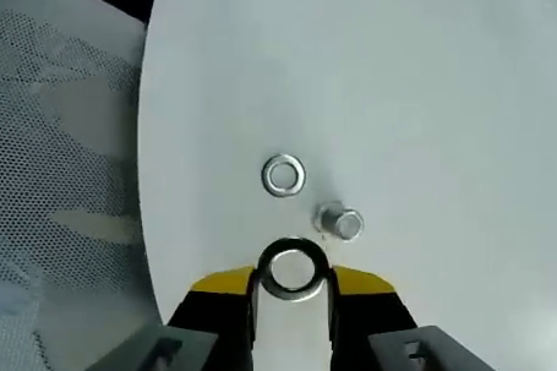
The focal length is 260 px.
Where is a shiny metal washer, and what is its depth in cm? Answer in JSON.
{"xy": [283, 159], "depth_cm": 22.1}
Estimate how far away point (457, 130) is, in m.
0.22
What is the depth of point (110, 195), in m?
0.23
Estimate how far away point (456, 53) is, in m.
0.24
